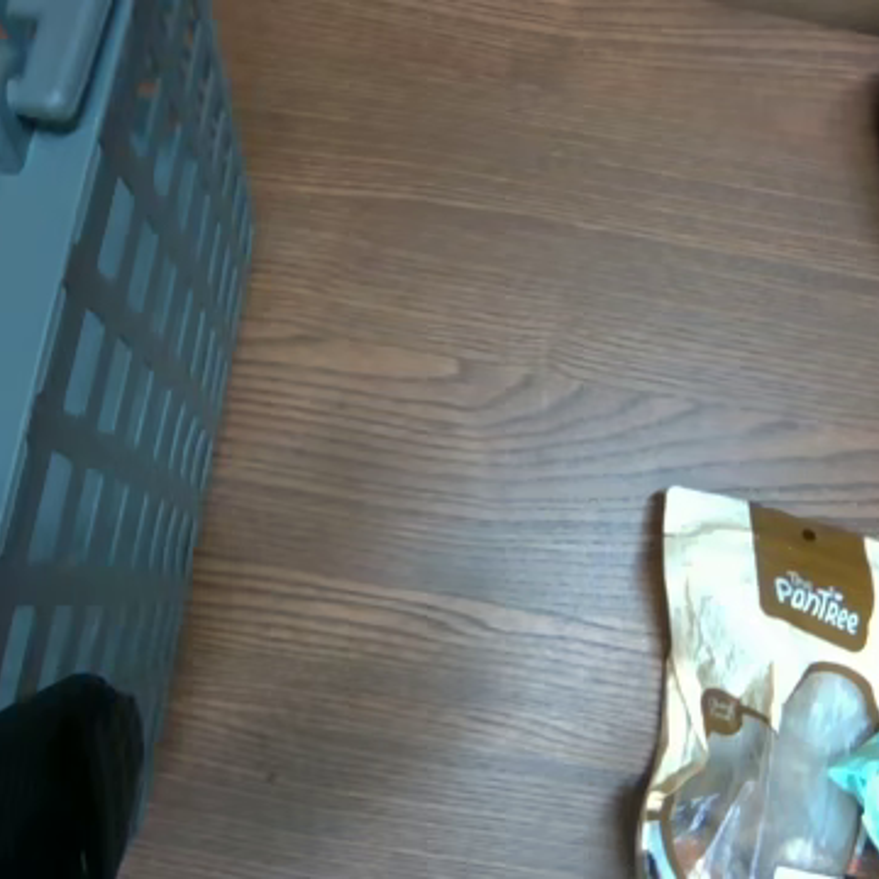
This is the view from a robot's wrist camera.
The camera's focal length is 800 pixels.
- How far apart are the fingertips and the grey basket at (52, 145)? No need to be exact.
- about 14 centimetres
